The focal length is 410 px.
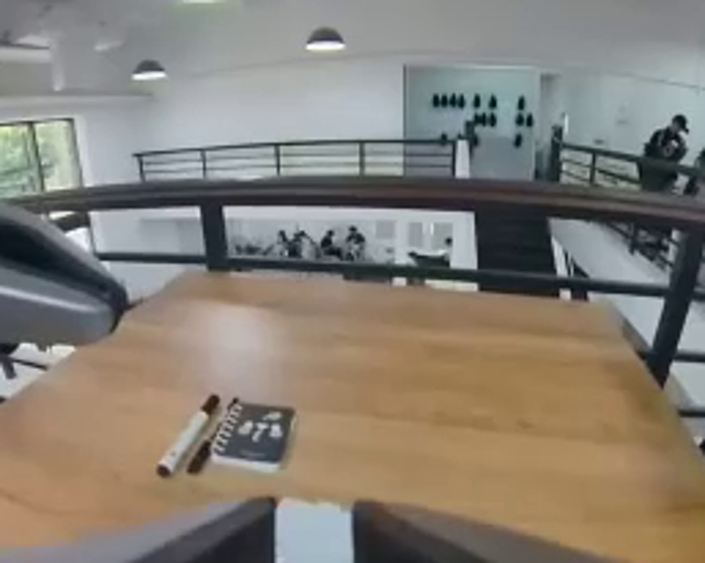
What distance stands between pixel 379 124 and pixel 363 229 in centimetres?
170.7

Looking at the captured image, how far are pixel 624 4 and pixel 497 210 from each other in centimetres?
666.3

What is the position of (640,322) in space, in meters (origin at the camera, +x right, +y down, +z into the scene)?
(2.299, 0.309, 2.964)

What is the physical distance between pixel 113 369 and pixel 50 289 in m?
0.54

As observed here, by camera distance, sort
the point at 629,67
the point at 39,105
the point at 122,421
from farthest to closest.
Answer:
1. the point at 629,67
2. the point at 39,105
3. the point at 122,421

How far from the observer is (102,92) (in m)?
5.24

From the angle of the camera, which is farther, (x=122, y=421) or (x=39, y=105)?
(x=39, y=105)

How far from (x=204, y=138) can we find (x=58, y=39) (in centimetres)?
292.3

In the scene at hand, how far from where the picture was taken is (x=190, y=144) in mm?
6696

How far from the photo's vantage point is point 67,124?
580.8cm

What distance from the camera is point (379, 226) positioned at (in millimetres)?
6847

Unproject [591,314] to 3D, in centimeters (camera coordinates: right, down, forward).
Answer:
(51.3, 6.7, 82.8)

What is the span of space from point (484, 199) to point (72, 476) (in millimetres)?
948

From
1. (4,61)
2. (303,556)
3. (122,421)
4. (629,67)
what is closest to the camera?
(303,556)

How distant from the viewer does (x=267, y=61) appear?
6.00 m

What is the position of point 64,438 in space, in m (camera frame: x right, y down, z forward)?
(-0.378, 0.206, 0.452)

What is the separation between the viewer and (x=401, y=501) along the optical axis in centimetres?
39.9

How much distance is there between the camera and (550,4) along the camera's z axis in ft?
16.92

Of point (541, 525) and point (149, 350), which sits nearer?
point (541, 525)

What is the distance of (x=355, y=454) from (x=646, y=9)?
751.8 cm

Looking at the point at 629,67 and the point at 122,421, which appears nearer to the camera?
the point at 122,421

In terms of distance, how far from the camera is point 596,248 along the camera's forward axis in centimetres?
434.6

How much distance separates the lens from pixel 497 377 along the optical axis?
0.61 m
